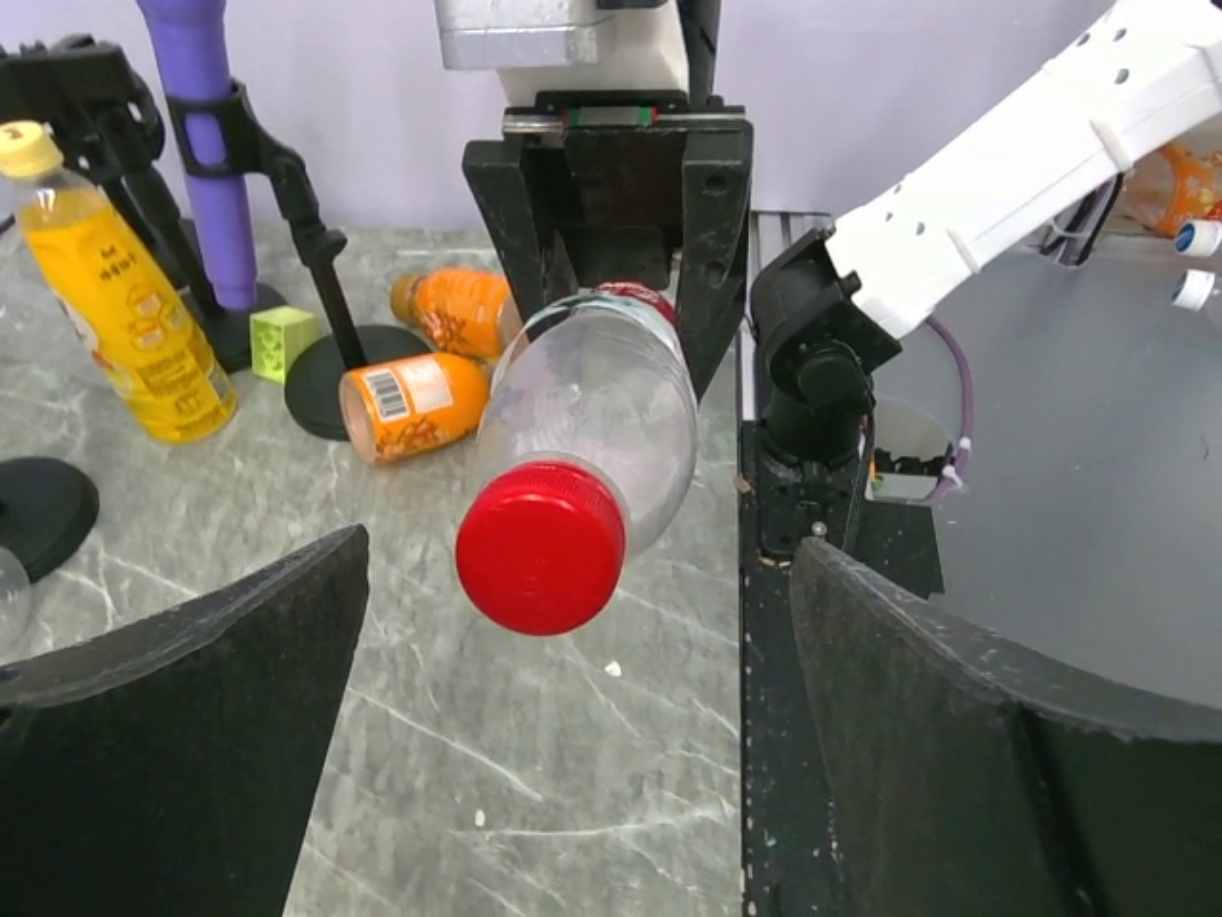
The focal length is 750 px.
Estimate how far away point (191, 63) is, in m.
0.379
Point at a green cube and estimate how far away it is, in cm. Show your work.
Position in the image: (281, 333)
Edges: (284, 306), (284, 383)
Size in the image = 383 - 306 = 77 px
Real size ≈ 5.9 cm
Distance from the camera = focal length · real size / size in the image = 750 · 5.9 / 77 = 57.5 cm
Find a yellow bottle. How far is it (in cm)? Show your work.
Position in the image: (134, 323)
Edges: (64, 307), (147, 253)
Size in the image = √((147 - 64)² + (307 - 253)²) = 99 px
Real size ≈ 5.7 cm
Distance from the camera = focal length · real size / size in the image = 750 · 5.7 / 99 = 43.2 cm
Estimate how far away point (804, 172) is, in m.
0.686
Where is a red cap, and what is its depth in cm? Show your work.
Position in the image: (541, 545)
Edges: (514, 628), (568, 465)
Size in the image = √((568 - 514)² + (628 - 465)²) = 172 px
Real size ≈ 3.3 cm
Distance from the camera = focal length · real size / size in the image = 750 · 3.3 / 172 = 14.4 cm
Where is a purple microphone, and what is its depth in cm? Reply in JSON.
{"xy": [184, 27], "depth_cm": 36.5}
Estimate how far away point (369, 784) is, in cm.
39.2
